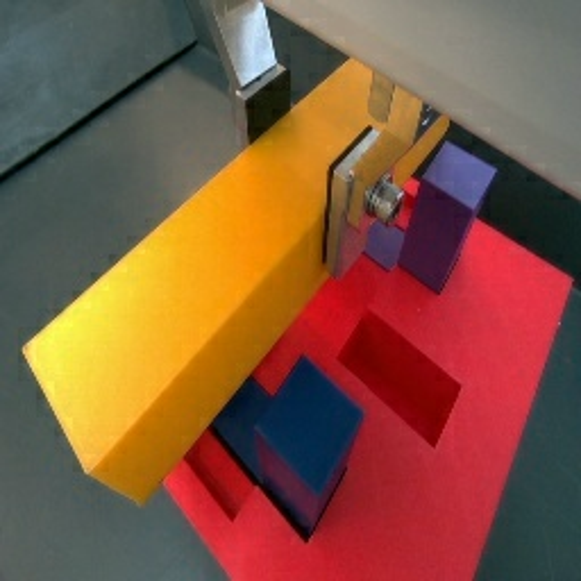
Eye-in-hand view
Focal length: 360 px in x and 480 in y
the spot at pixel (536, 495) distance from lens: 8.7 in
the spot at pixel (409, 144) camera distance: 4.0 in
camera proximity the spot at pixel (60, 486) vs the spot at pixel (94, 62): the spot at pixel (60, 486)
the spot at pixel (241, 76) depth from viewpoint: 4.9 in
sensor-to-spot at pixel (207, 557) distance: 8.2 in
